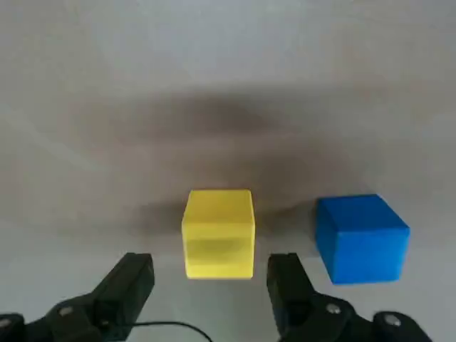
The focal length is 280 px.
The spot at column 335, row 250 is 5 centimetres above the tabletop.
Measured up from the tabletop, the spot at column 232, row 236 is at 5 centimetres.
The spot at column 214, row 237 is 5 centimetres above the tabletop.
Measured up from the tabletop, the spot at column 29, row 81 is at 0 centimetres.
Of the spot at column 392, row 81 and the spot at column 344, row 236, the spot at column 344, row 236 is higher.
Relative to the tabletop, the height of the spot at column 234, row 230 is 5 centimetres.
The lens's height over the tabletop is 20 centimetres.
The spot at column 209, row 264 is 5 centimetres above the tabletop.
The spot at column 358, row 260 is 5 centimetres above the tabletop.
